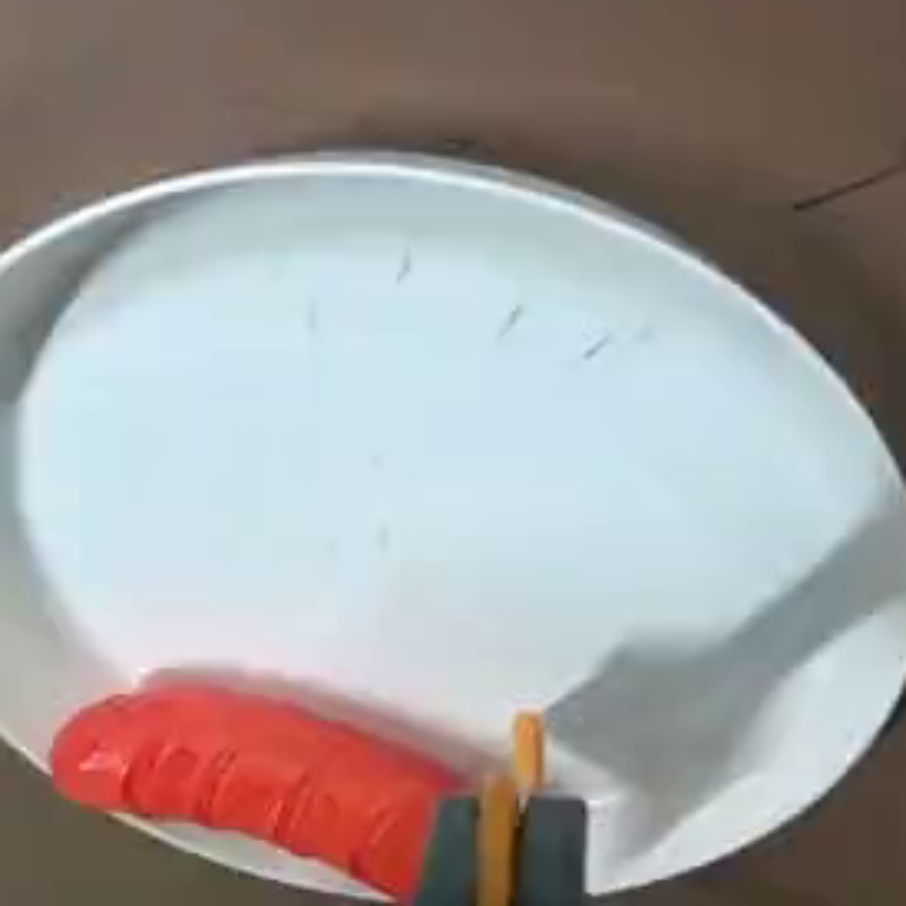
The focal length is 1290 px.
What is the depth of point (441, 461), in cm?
22.9
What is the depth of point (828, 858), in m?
0.30
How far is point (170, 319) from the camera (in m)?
0.21
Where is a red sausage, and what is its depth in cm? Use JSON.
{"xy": [286, 775], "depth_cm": 25.4}
